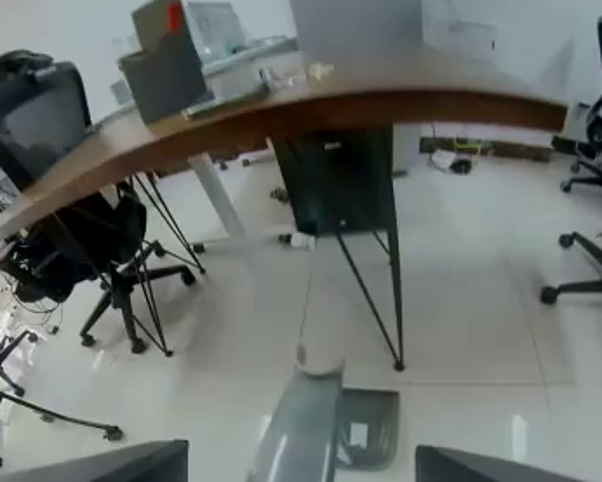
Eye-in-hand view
depth of the pan @ column 362, row 428: 577 mm
nearer to lens (the spot at column 185, row 181 / the spot at column 515, row 282): The spot at column 515, row 282
the spot at column 279, row 209 or the spot at column 293, row 293 farther away: The spot at column 279, row 209
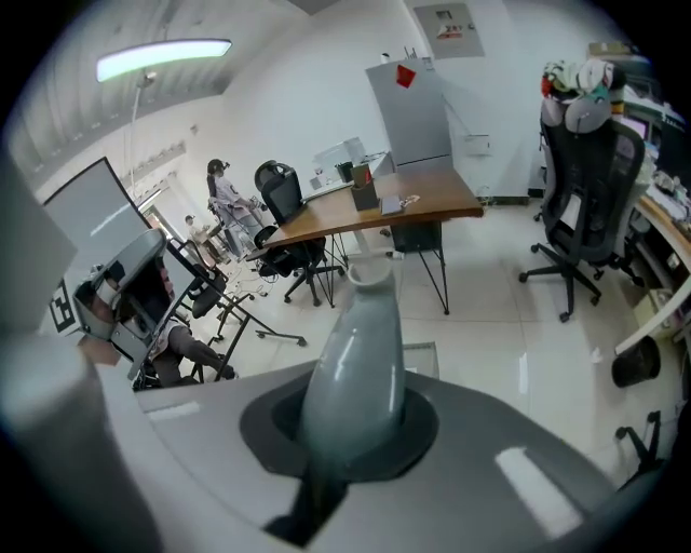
depth of the spot at column 370, row 192: 587 mm
nearer to lens (the spot at column 468, row 189 / the spot at column 479, row 323): The spot at column 468, row 189
the spot at column 388, row 131 or the spot at column 321, row 130 farther away: The spot at column 321, row 130
